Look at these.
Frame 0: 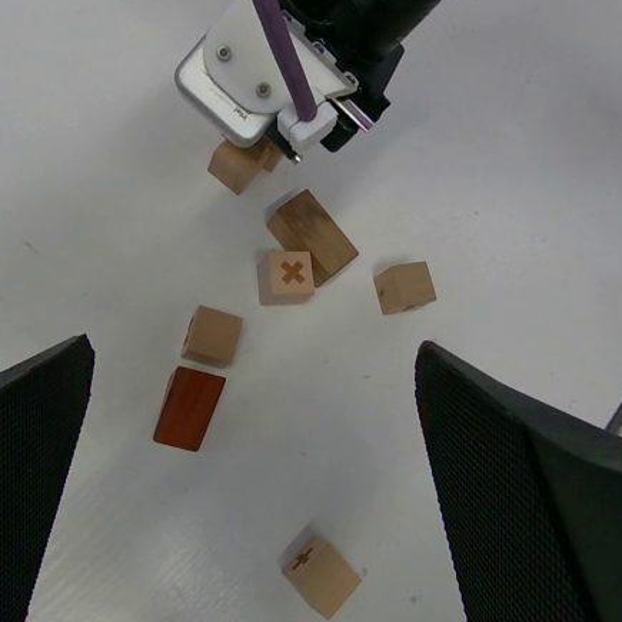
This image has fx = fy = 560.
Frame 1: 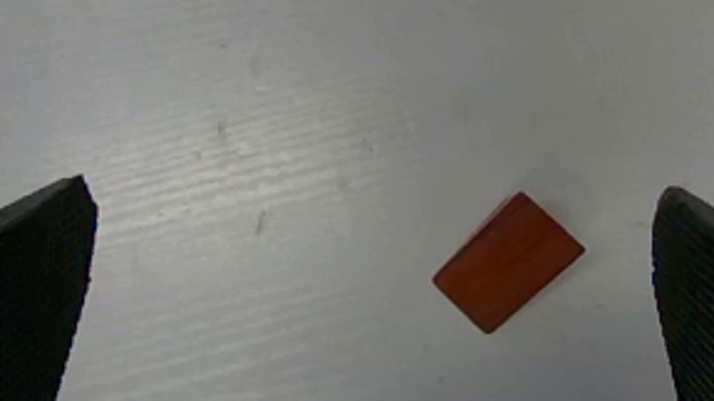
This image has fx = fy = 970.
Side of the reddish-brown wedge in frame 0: left.
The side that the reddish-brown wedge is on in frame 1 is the right.
